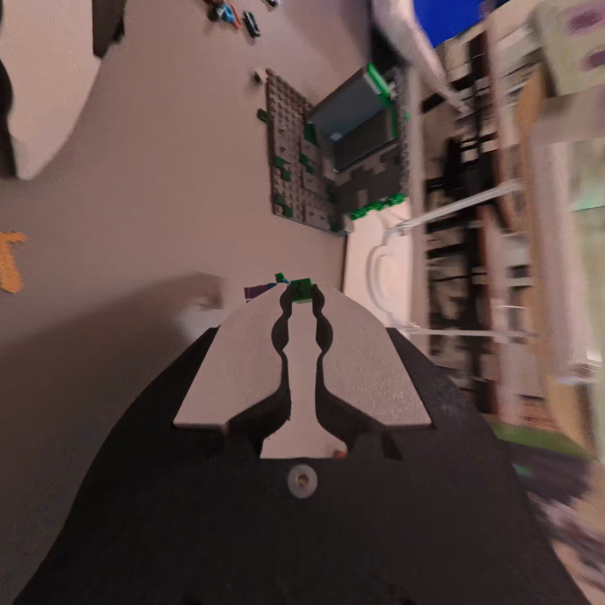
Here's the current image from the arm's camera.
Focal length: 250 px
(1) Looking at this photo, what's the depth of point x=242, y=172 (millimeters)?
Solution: Close to 192 millimeters.
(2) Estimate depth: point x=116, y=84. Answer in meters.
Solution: 0.138 meters.
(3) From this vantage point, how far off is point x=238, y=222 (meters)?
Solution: That's 0.185 meters.
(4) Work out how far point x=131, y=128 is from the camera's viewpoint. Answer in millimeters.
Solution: It's 141 millimeters away.
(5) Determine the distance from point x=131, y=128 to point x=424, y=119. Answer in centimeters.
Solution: Estimated: 378.1 centimeters.
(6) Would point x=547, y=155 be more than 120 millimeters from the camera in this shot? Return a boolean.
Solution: true
